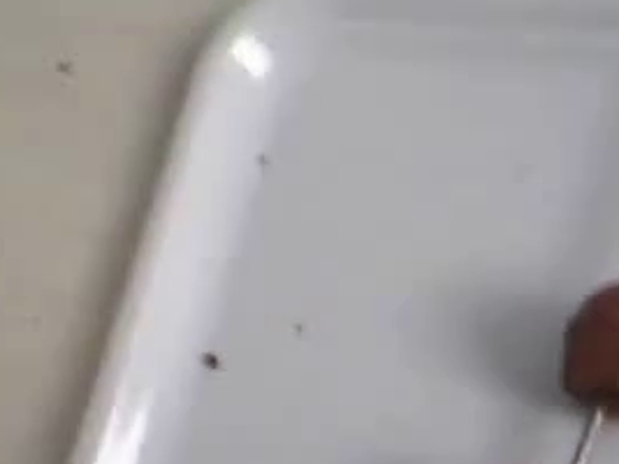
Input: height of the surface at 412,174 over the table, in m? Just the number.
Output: 0.000
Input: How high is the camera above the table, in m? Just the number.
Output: 0.224
